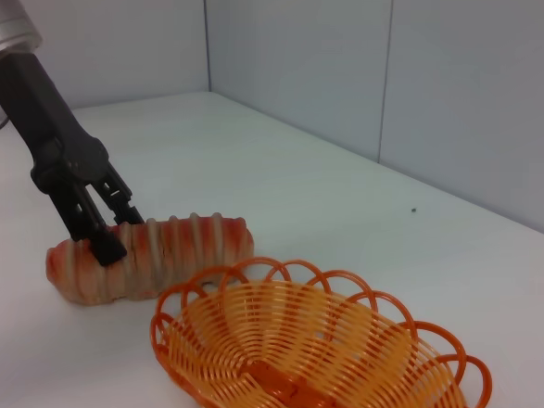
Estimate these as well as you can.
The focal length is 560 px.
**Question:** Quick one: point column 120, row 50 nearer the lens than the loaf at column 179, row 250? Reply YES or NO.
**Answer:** NO.

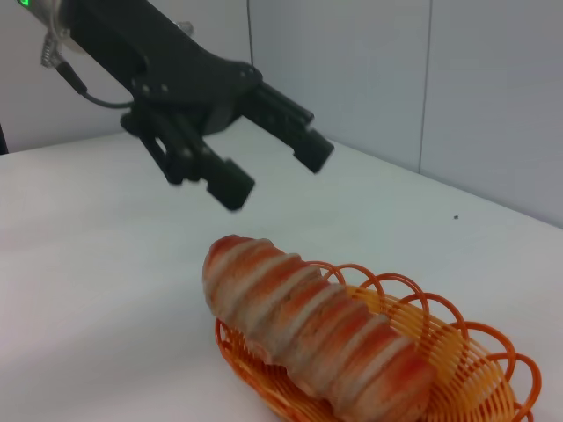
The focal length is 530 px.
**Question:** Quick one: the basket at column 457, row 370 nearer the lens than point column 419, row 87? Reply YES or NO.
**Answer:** YES.

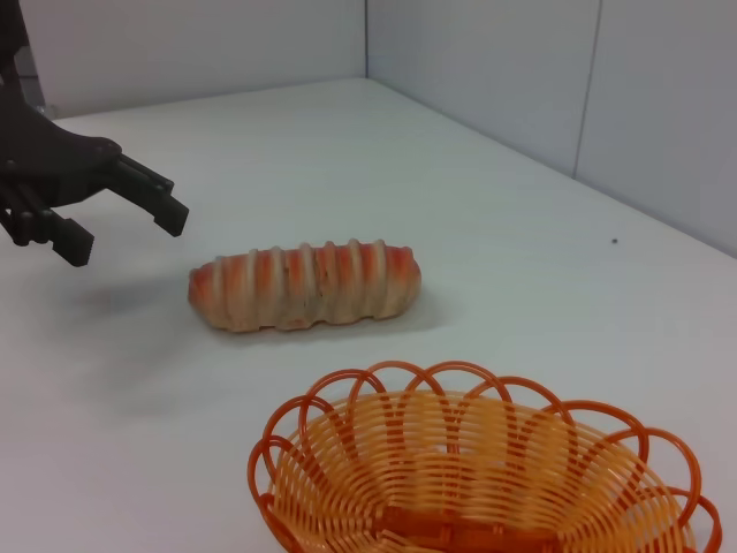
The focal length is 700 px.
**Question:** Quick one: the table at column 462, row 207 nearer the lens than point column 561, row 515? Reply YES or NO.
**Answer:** NO.

